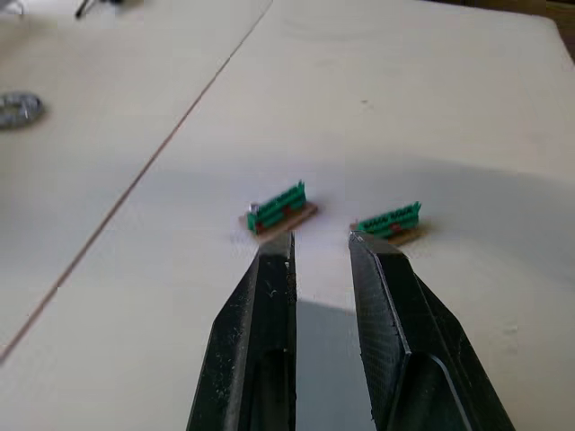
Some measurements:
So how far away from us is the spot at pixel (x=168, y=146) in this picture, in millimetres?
Depth: 266 millimetres.
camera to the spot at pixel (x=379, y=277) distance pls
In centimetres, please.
The camera is 7.1 centimetres from the spot at pixel (x=379, y=277).
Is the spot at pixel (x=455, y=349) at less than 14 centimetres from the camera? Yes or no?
yes
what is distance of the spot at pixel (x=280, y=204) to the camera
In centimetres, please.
Somewhere near 21.8 centimetres.
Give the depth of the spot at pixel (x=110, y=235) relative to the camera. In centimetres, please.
Looks like 21.5 centimetres.
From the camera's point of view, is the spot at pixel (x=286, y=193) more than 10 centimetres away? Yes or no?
yes
